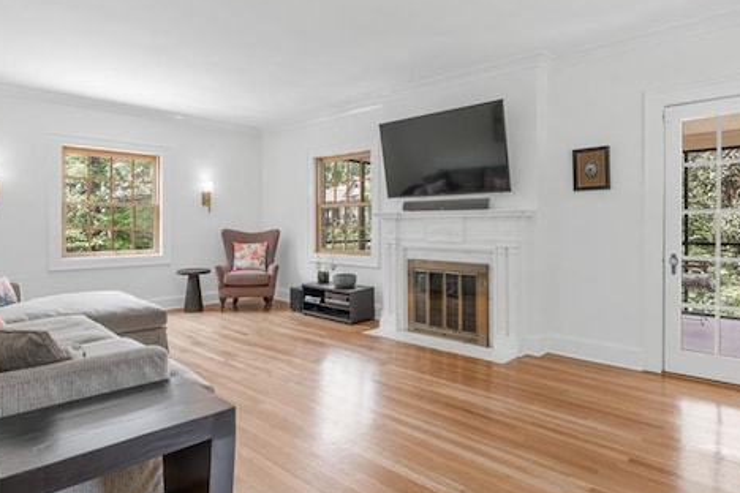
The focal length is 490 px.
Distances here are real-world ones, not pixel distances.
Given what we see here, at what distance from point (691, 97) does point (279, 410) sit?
343 centimetres

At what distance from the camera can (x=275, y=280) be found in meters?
6.34

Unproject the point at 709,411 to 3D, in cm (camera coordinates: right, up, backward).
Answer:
(197, -96, -281)

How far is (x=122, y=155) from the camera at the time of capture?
598 cm

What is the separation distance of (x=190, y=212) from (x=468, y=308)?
3.98 meters

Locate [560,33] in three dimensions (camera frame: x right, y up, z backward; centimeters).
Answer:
(140, 155, -353)

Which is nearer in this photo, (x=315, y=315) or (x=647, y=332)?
(x=647, y=332)

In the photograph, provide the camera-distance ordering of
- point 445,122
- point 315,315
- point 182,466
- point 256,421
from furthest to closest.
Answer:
point 315,315, point 445,122, point 256,421, point 182,466

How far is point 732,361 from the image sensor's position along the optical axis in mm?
3244

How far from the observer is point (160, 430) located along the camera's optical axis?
1490 millimetres

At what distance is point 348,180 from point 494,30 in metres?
2.96

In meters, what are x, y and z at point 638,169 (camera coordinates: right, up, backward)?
(2.00, 0.57, -3.59)

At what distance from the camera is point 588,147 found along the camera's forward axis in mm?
3833

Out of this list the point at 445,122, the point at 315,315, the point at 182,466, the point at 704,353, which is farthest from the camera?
the point at 315,315

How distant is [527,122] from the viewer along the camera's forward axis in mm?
4077

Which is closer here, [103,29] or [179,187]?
[103,29]

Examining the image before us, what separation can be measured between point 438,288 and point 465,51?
2093 mm

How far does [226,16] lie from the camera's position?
128 inches

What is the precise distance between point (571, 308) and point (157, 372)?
10.6 feet

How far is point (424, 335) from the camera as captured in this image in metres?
4.64

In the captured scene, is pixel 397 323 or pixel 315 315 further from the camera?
pixel 315 315

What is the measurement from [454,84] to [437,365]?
257 centimetres

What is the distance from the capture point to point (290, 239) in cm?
678
